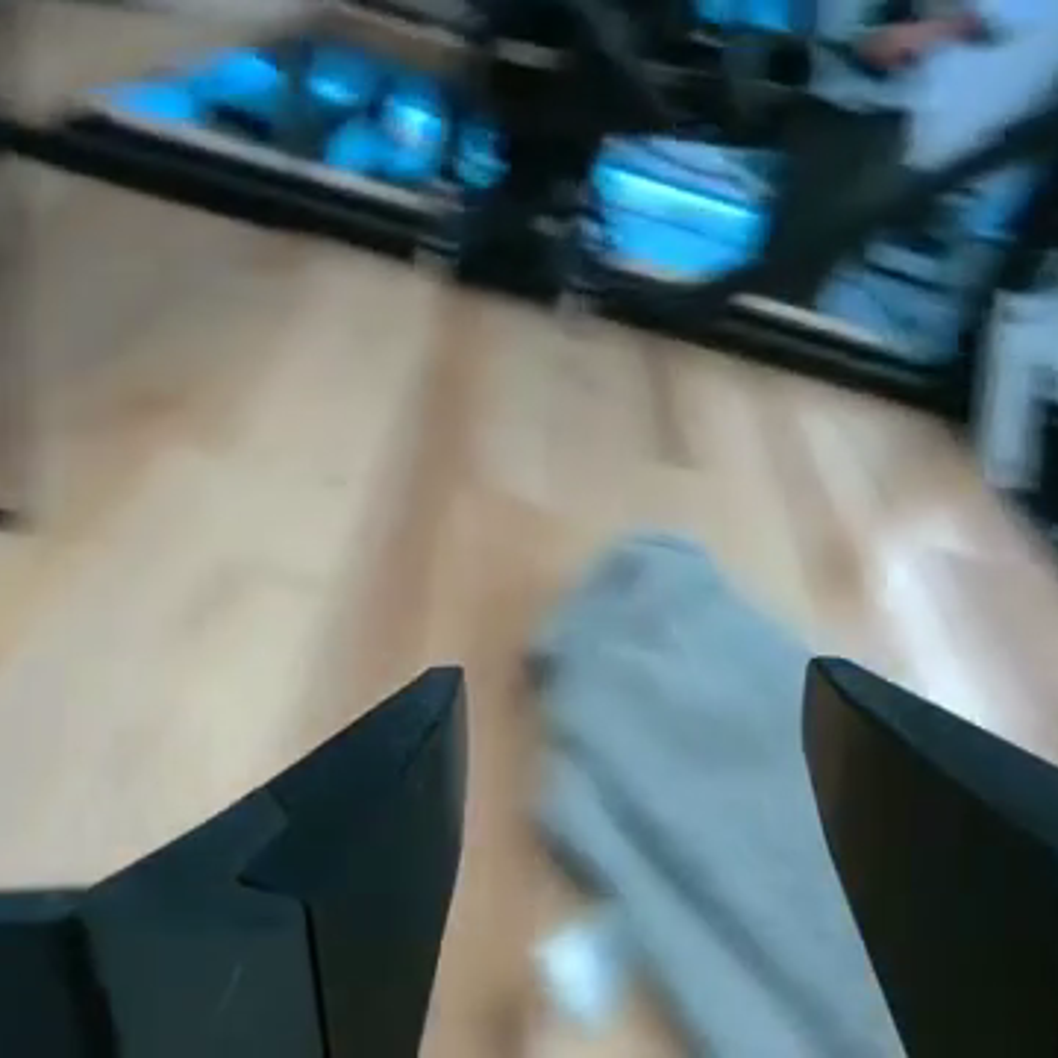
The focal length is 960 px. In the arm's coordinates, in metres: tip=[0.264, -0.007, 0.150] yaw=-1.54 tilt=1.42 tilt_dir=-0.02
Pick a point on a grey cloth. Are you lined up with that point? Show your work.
Grey cloth: pixel (683, 821)
Spot straight below the gripper: below the image
Gap right in the image ~ 0.075 m
Gap up in the image ~ 0.132 m
Image right, in the arm's axes = (cos(yaw), sin(yaw)) = (cos(-1.54), sin(-1.54)) = (0.031, -1.000)
Image up, in the arm's axes = (-sin(yaw), cos(yaw)) = (1.000, 0.031)
Move = gap right * image right + gap up * image up = 0.075 * (0.031, -1.000) + 0.132 * (1.000, 0.031) = (0.134, -0.071) m
Goal = tip + move = (0.264, -0.007) + (0.134, -0.071) = (0.398, -0.078) m
Distance to move = sqrt(0.134**2 + (-0.071)**2) = 0.152 m
Lined up (within 0.02 m)? 0.152 >= 0.02, so no
